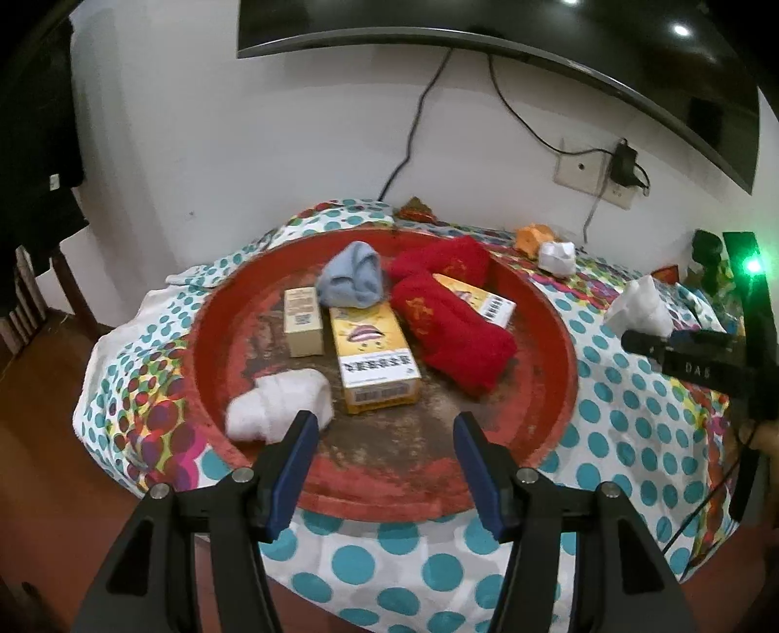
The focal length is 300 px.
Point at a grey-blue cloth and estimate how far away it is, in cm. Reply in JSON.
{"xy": [350, 280], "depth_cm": 21.8}
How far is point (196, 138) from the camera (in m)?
0.424
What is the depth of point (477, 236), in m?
0.449
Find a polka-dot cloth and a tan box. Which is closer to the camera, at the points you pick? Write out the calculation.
Polka-dot cloth: at (434, 576), depth ≈ 12.6 cm
Tan box: at (301, 306), depth ≈ 24.6 cm
Comparison: 12.6 < 24.6
Answer: polka-dot cloth
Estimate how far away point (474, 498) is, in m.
0.084
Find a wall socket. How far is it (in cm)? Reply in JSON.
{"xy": [583, 172], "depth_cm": 36.5}
